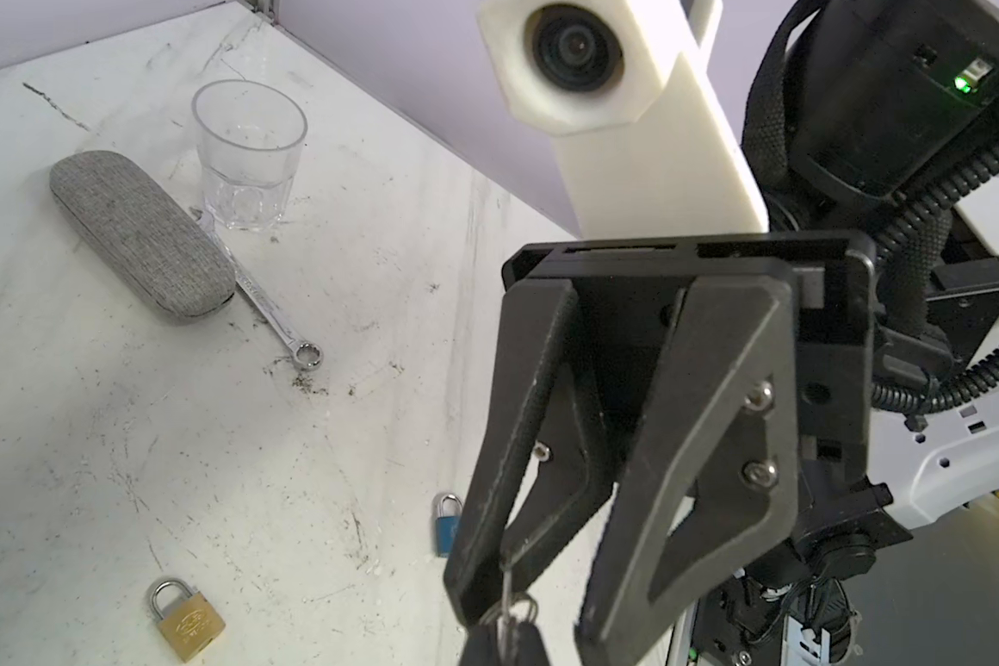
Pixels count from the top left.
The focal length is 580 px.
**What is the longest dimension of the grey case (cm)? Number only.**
16.0

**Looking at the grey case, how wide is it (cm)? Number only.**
6.3

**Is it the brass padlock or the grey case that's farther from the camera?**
grey case

